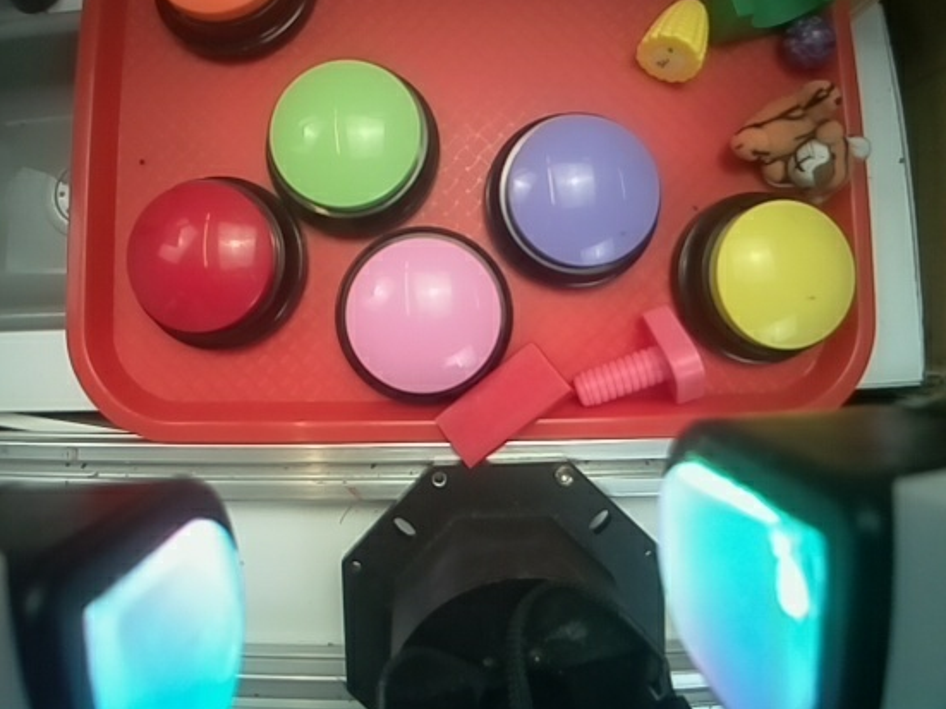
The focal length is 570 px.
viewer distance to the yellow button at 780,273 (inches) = 10.0
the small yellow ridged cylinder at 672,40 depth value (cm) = 26.8
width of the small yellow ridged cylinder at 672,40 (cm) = 4.1
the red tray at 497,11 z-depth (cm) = 29.5
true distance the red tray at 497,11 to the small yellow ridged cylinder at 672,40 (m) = 0.091
